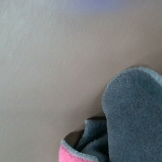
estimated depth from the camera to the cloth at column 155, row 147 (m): 0.134
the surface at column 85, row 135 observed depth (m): 0.175
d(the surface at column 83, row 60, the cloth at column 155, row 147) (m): 0.079
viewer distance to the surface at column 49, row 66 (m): 0.169
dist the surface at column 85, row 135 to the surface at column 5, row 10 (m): 0.106
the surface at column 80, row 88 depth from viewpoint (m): 0.172
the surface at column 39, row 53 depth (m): 0.167
